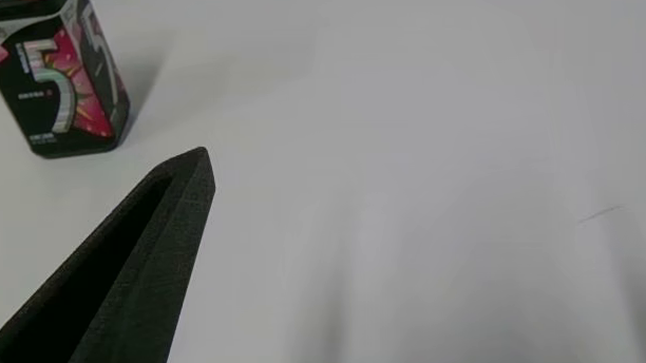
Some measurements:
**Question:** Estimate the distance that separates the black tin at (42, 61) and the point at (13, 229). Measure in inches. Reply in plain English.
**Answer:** About 2.8 inches apart.

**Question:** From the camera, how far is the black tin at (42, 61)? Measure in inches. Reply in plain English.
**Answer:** I'd estimate 12.0 inches.

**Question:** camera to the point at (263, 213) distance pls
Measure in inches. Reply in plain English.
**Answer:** It's 11.3 inches away.

